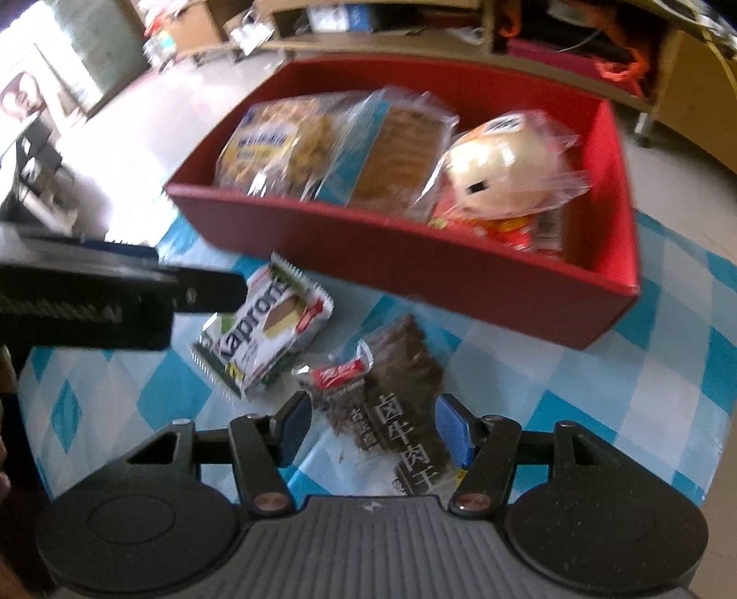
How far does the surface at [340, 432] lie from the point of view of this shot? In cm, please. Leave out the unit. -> 17.6
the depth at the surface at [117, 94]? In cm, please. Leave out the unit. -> 154.2
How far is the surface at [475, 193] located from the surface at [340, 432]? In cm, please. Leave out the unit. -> 14.0
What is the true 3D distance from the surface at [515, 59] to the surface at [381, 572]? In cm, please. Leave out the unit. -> 87.1
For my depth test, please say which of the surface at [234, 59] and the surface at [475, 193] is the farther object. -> surface at [234, 59]
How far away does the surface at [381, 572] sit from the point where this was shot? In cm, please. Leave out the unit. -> 4.0
